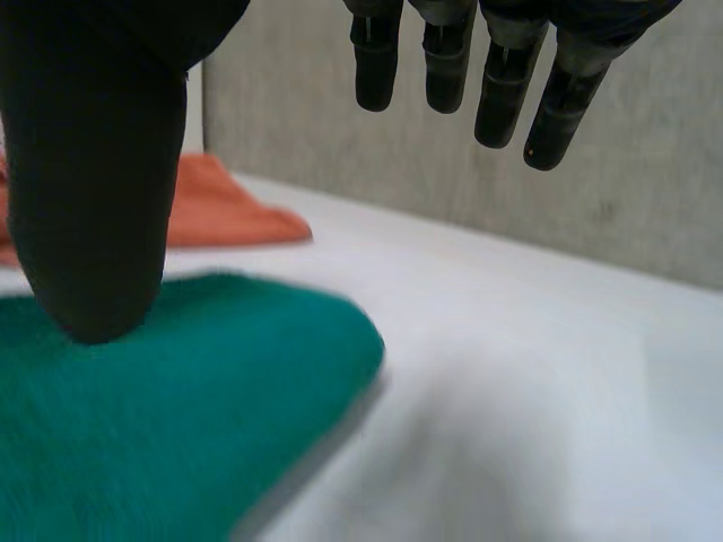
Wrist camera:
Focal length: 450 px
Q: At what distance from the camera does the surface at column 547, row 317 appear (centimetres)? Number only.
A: 41.9
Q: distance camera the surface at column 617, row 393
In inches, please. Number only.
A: 12.3
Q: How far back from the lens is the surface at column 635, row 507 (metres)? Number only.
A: 0.221
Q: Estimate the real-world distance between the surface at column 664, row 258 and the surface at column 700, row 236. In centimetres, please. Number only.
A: 4.6
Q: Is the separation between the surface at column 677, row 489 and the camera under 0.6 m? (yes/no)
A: Yes
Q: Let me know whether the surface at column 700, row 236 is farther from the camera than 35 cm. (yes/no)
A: Yes
